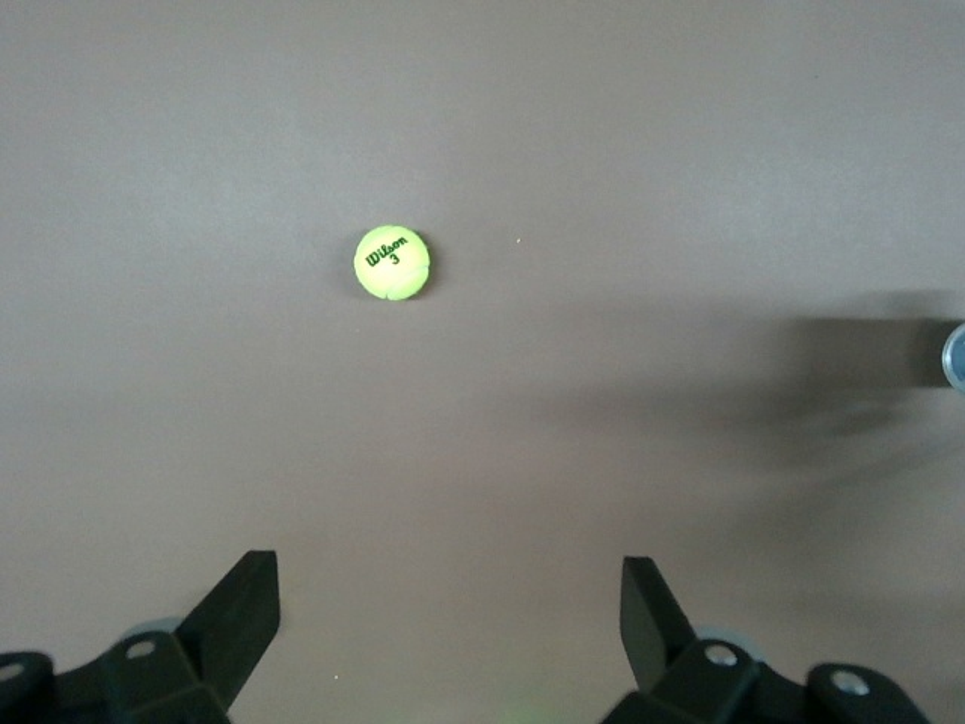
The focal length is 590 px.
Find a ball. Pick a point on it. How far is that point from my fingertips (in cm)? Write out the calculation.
Where the fingertips would meet: at (450, 589), depth ≈ 16.4 cm
Ball: at (389, 255), depth ≈ 51.8 cm
Ahead = object depth - fingertip depth = 51.8 - 16.4 = 35.4 cm
Right of the fingertips ≈ -7.6 cm
Down from the fingertips ≈ -16.2 cm
Distance = sqrt(ahead^2 + right^2 + down^2) = sqrt(35.4^2 + (-7.6)^2 + (-16.2)^2) = 39.7 cm
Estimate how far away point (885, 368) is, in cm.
61.6
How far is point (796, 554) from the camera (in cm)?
65.5
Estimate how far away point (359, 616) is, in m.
0.653
